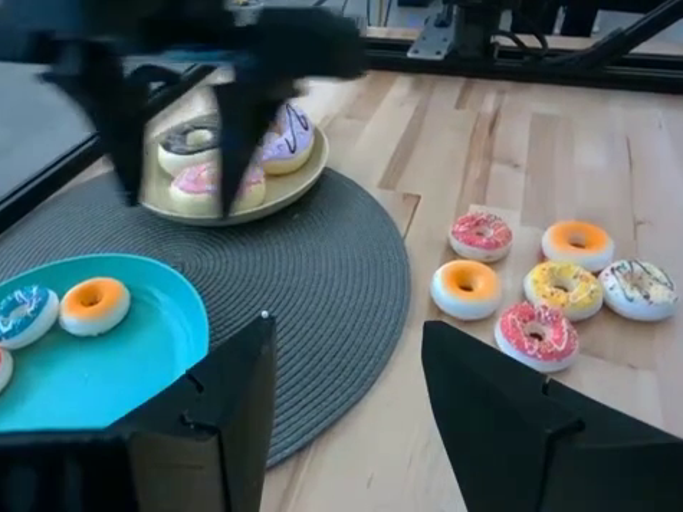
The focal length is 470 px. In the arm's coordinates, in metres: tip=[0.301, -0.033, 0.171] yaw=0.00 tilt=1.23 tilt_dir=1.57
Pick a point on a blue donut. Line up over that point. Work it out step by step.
Blue donut: pixel (19, 314)
Going straight down, the gripper lands: below the picture
Offset right in the picture ≈ -0.212 m
Offset up in the picture ≈ 0.147 m
Picture right, in the arm's axes = (cos(yaw), sin(yaw)) = (cos(0.00), sin(0.00)) = (1.000, 0.000)
Picture up, in the arm's axes = (-sin(yaw), cos(yaw)) = (0.000, 1.000)
Move = offset right × picture right + offset up × picture up = -0.212 × (1.000, 0.000) + 0.147 × (0.000, 1.000) = (-0.212, 0.147) m
Goal = tip + move = (0.301, -0.033) + (-0.212, 0.147) = (0.089, 0.114) m
Distance to move = √((-0.212)² + 0.147²) = 0.258 m
Lined up before the move (within 0.02 m)? 0.258 ≥ 0.02, so no
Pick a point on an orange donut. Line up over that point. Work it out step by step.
Orange donut: pixel (91, 302)
Going straight down, the gripper lands: below the picture
Offset right in the picture ≈ -0.172 m
Offset up in the picture ≈ 0.166 m
Picture right, in the arm's axes = (cos(yaw), sin(yaw)) = (cos(0.00), sin(0.00)) = (1.000, 0.000)
Picture up, in the arm's axes = (-sin(yaw), cos(yaw)) = (0.000, 1.000)
Move = offset right × picture right + offset up × picture up = -0.172 × (1.000, 0.000) + 0.166 × (0.000, 1.000) = (-0.172, 0.166) m
Goal = tip + move = (0.301, -0.033) + (-0.172, 0.166) = (0.129, 0.133) m
Distance to move = √((-0.172)² + 0.166²) = 0.239 m
Lined up before the move (within 0.02 m)? 0.239 ≥ 0.02, so no
